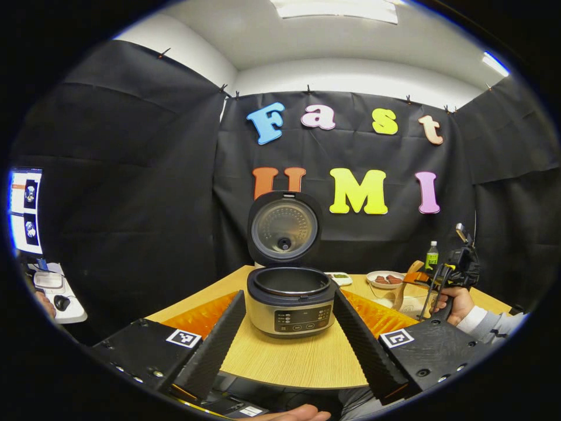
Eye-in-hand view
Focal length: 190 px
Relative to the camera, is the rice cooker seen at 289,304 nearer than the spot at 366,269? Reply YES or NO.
YES.
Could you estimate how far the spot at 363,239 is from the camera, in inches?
About 40.3in from the camera.
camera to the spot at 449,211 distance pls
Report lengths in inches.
34.4in.
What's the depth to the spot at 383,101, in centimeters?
Approximately 102.2cm.
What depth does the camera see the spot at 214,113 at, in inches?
That's 44.0in.
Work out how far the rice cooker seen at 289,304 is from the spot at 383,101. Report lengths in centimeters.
They're about 154.1cm apart.
